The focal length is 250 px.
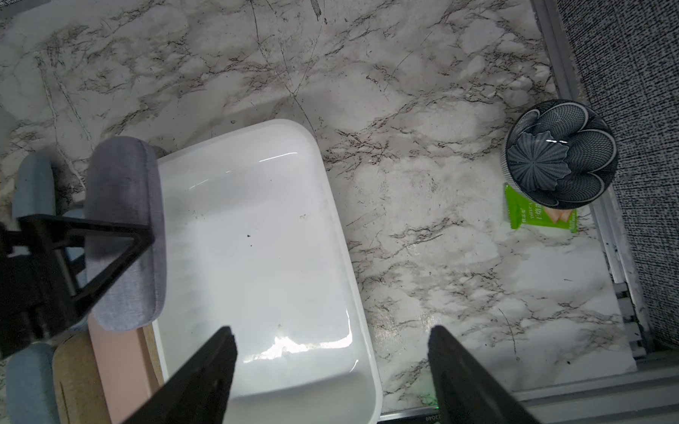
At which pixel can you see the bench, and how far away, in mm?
(410, 98), 364 mm

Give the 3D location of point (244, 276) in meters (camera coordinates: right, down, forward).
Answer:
(-0.137, 0.086, 0.367)

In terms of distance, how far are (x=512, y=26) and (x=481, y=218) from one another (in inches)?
10.23

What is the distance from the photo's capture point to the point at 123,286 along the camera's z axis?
194 mm

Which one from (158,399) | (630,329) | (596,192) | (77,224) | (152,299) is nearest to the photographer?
(158,399)

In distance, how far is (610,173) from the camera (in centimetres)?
28.5

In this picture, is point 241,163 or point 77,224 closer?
point 77,224

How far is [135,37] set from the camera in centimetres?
40.0

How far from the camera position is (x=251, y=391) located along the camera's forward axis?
14.13 inches

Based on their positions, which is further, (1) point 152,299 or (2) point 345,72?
(2) point 345,72

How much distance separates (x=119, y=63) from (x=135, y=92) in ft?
0.191

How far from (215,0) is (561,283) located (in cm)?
63.8

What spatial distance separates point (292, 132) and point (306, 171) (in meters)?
0.067

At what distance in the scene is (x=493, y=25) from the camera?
36.0cm

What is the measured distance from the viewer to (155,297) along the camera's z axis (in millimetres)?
205

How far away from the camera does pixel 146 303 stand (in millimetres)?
200

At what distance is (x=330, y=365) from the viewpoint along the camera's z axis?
354 mm

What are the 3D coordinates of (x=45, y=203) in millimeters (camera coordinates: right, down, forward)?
(-434, -12, 363)
